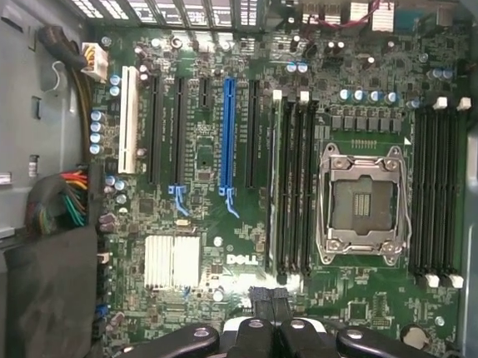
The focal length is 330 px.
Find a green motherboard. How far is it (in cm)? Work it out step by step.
Pixel: (226, 199)
Edge pixels: (108, 182), (462, 189)
Size in pixels = sqrt((462 - 108)**2 + (189 - 182)**2) = 354 px
True size ~ 30.2 cm
Depth = focal length * true size / size in pixels = 330 * 30.2 / 354 = 28.2 cm
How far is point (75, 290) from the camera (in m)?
0.221
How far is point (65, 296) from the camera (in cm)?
21.0
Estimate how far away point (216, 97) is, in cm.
27.8
